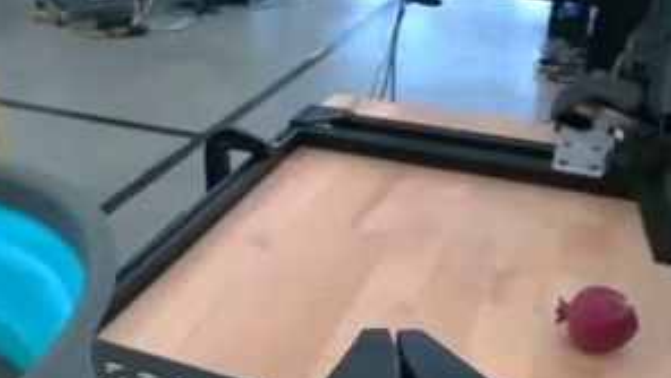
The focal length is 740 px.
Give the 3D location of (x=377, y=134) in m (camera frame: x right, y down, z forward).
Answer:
(0.047, -0.061, 0.846)

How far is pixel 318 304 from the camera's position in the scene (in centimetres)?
56.8

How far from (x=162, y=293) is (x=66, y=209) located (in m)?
0.34

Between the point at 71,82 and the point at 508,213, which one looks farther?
the point at 71,82

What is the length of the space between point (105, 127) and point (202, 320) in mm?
2782

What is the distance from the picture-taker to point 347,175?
778mm

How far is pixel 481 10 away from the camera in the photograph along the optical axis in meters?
4.97

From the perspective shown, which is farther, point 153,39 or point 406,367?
point 153,39

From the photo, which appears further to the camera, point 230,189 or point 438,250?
point 230,189

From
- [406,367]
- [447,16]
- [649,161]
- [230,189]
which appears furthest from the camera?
[447,16]

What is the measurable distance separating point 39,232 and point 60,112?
128.89 inches

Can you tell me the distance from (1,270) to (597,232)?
0.56 m

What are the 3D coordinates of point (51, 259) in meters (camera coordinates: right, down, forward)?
(-0.099, 0.025, 0.252)

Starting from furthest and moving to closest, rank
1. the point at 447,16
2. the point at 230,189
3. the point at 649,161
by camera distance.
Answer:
1. the point at 447,16
2. the point at 230,189
3. the point at 649,161

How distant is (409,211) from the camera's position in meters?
0.71

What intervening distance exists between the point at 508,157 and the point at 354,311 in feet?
1.03

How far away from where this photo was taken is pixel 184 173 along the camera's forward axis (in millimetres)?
2765

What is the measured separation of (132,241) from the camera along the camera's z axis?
2310mm

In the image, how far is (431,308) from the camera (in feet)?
1.86

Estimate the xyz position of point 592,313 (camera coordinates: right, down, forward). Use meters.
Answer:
(0.180, 0.088, 0.513)

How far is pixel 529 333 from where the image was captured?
21.34 inches

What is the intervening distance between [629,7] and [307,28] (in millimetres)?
3627

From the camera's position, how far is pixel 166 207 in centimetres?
251.8
